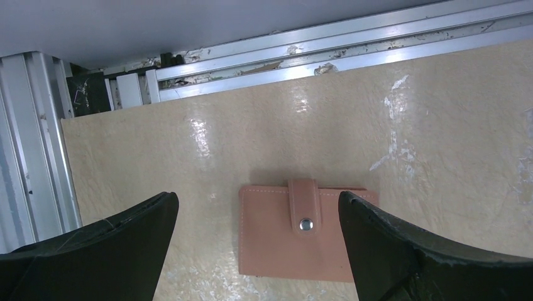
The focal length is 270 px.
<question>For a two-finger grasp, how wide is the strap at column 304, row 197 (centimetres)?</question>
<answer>2.2 centimetres</answer>
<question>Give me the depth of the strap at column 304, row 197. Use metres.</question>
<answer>0.199 metres</answer>
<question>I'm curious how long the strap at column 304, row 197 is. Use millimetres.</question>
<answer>41 millimetres</answer>
